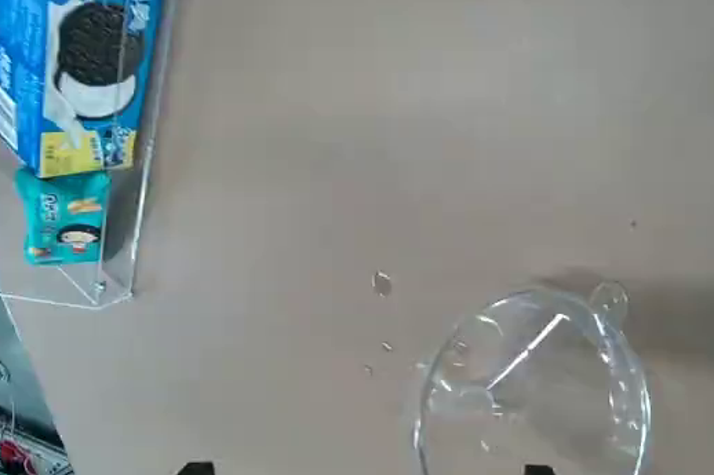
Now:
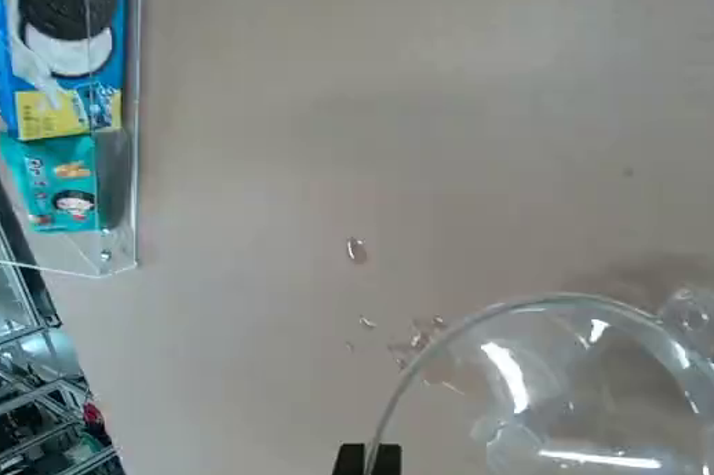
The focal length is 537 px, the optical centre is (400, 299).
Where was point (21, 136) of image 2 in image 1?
[41, 174]
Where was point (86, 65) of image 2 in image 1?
[110, 107]
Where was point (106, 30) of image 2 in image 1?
[132, 77]
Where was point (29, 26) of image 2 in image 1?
[64, 74]
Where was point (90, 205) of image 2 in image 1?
[93, 238]
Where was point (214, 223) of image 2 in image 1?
[228, 256]
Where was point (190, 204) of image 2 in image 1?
[203, 237]
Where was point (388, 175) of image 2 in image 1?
[417, 217]
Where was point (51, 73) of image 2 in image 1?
[76, 115]
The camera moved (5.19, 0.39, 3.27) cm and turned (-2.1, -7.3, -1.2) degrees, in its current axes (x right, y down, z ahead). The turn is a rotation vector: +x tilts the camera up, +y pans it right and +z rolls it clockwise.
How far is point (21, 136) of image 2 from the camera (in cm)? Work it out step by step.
In image 1: (41, 174)
Lens distortion: small
Corrected for the turn = (41, 174) rotated by (2.1, 7.3, 1.2) degrees = (133, 156)
Parallax in x = 133 - 21 = 112 px
Pixels from centre = 133 - 400 = -267 px
Depth = (focal length * move right - pixels from centre * move ahead) / parallax = (537 * 5.19 - (-267) * 3.27) / 112 = (2787.03 - (-873.09)) / 112 = 3660.12 / 112 = 32.7 cm
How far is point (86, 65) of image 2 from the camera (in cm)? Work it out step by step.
In image 1: (110, 107)
Lens distortion: small
Corrected for the turn = (110, 107) rotated by (2.1, 7.3, 1.2) degrees = (194, 91)
Parallax in x = 194 - 86 = 108 px
Pixels from centre = 194 - 400 = -206 px
Depth = (focal length * move right - pixels from centre * move ahead) / parallax = (537 * 5.19 - (-206) * 3.27) / 108 = (2787.03 - (-673.62)) / 108 = 3460.65 / 108 = 32.0 cm
